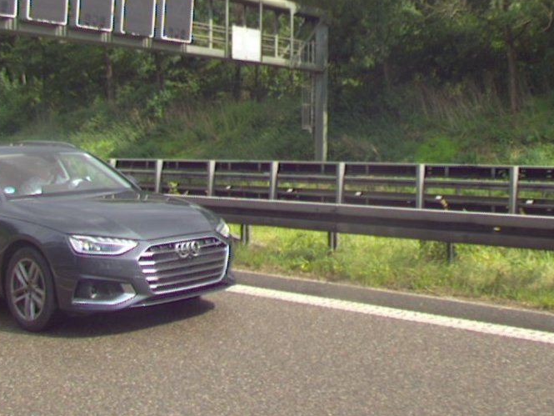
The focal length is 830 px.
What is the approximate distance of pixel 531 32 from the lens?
128 feet

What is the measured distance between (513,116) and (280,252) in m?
30.6

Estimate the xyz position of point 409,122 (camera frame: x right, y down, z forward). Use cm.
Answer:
(641, -407, 4020)

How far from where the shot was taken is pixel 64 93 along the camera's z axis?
60693 millimetres

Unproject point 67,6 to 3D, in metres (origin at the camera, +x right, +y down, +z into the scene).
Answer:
(-6.91, -6.45, 26.81)

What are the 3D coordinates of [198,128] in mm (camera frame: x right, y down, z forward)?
(-4852, -4764, 51090)

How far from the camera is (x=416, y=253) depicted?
9044 mm

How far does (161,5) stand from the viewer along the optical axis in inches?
1185

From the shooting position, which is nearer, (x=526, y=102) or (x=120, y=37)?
(x=120, y=37)

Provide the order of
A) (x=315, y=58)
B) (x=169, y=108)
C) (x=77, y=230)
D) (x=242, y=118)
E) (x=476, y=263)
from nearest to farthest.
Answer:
(x=77, y=230) → (x=476, y=263) → (x=315, y=58) → (x=242, y=118) → (x=169, y=108)

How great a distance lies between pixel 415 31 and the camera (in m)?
40.4

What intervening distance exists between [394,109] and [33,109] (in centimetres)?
3415

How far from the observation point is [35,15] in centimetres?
2637

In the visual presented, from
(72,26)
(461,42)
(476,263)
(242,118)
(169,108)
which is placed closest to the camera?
(476,263)

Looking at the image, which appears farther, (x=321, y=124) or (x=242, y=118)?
(x=242, y=118)

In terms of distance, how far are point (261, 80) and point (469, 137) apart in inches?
845

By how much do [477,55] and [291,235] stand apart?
1251 inches

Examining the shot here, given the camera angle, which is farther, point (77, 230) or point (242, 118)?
point (242, 118)

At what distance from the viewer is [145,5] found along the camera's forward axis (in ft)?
96.5

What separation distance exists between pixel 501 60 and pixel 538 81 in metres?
2.83

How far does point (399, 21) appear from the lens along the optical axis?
134 feet

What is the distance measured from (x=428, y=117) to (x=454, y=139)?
2.08 metres

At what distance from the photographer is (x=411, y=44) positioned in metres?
44.1
